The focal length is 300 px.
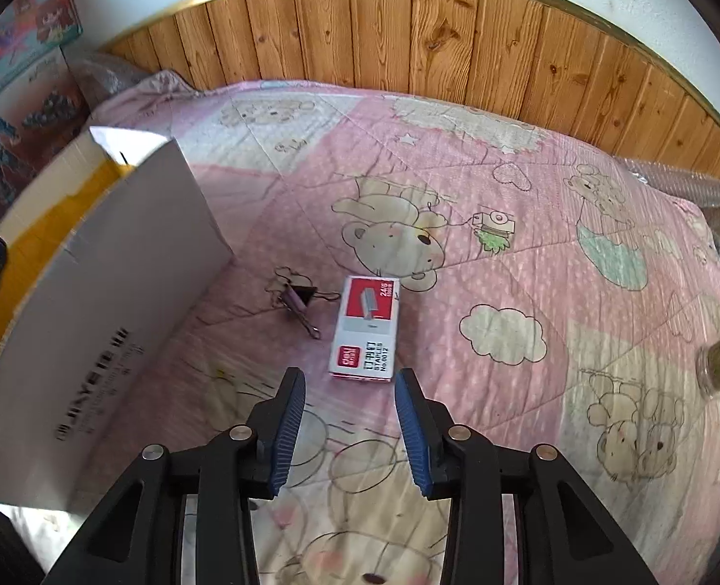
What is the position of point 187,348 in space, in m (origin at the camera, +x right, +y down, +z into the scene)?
(-0.125, 0.041, 0.189)

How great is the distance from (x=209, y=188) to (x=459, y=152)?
27.7cm

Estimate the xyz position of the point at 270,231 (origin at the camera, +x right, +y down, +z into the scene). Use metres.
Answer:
(-0.076, -0.052, 0.242)

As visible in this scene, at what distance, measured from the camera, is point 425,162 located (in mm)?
279

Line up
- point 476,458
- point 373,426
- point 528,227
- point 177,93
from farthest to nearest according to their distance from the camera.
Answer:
point 177,93, point 528,227, point 373,426, point 476,458

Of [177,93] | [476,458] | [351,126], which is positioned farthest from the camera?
[177,93]

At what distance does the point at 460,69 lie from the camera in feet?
1.112

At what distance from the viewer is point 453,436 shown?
0.074 metres

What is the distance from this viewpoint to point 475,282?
0.669 ft

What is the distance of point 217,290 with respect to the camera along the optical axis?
21.3 centimetres

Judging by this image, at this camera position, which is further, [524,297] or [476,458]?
[524,297]

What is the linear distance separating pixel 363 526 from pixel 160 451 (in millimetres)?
120

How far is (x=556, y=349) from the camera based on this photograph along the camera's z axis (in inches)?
6.82

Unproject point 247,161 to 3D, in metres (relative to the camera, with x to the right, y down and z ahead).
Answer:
(-0.127, -0.150, 0.300)

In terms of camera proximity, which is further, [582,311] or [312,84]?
[312,84]

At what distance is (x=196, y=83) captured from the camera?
45.0cm

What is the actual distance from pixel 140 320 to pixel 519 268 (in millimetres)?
271

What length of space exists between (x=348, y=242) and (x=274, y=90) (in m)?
0.362

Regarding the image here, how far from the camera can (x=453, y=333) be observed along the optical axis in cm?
18.6

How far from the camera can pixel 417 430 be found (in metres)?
0.081

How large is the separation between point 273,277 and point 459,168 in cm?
20.9

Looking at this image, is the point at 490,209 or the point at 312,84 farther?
the point at 312,84

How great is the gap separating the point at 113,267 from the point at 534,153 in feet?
1.367
